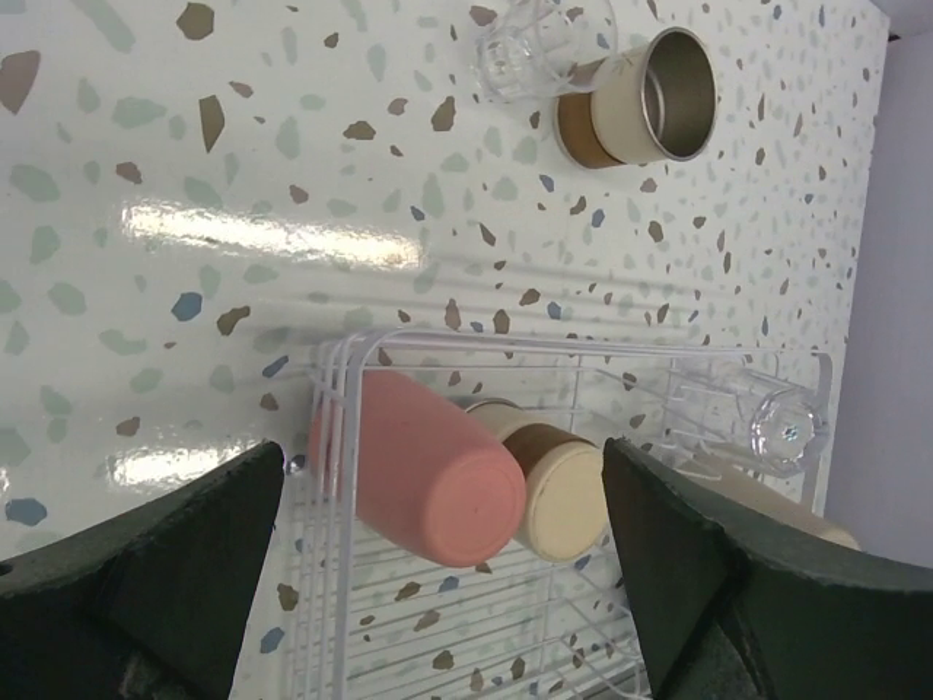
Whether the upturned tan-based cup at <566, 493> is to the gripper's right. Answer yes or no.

yes

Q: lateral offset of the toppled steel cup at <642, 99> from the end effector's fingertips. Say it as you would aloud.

right eleven centimetres

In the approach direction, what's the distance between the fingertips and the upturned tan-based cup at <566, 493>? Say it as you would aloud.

six centimetres

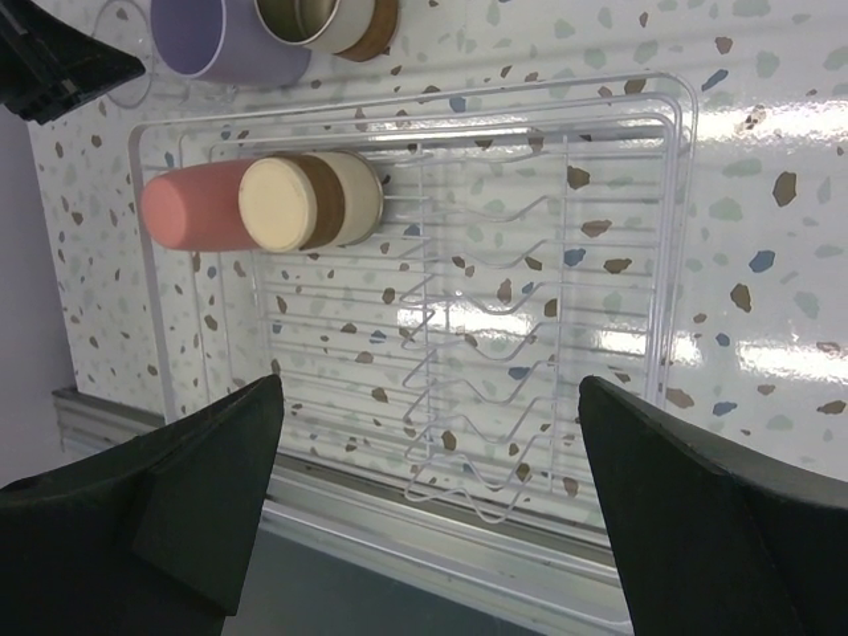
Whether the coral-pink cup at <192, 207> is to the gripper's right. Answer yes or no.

no

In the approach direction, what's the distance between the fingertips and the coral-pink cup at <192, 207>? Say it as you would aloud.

twenty-two centimetres

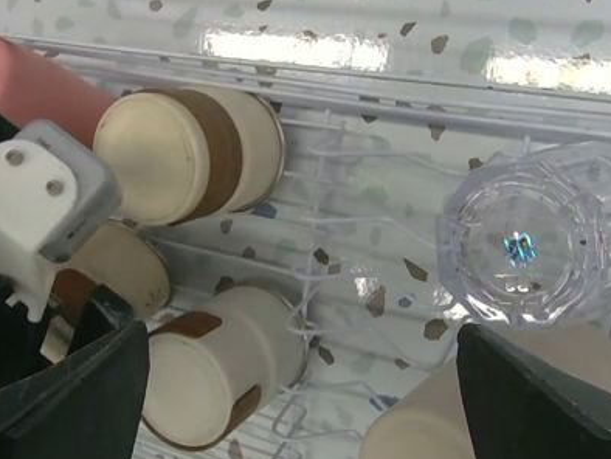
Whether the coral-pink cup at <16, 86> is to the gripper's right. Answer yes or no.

no

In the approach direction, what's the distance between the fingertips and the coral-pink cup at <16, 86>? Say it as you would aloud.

eighteen centimetres

